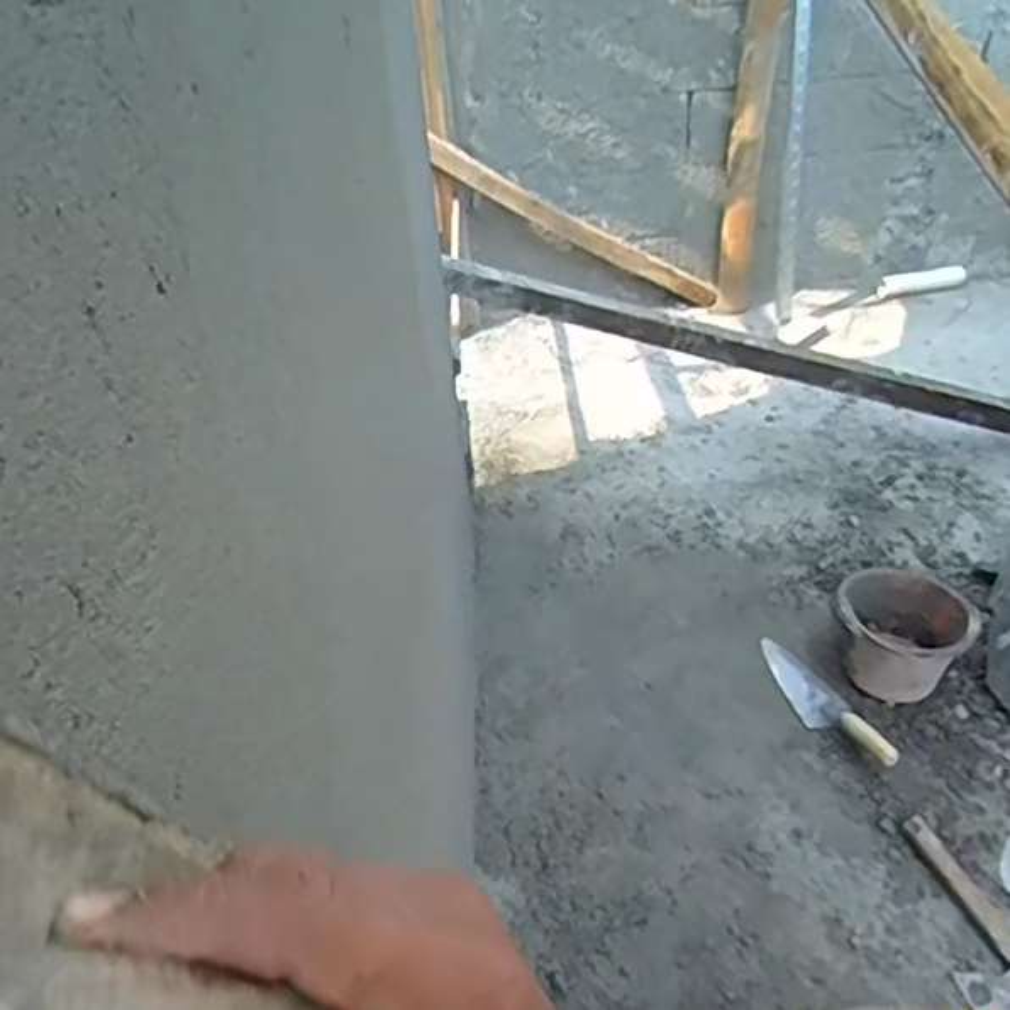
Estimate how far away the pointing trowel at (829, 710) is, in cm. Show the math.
Edge pixels: (760, 640), (892, 767)
Actual size ≈ 34.1 cm
Size in the image = sqrt((892 - 760)^2 + (767 - 640)^2) = 183 px
Focal length ≈ 960 px
Distance from the camera = focal length * actual size / size in the image = 960 * 34.1 / 183 = 178.9 cm
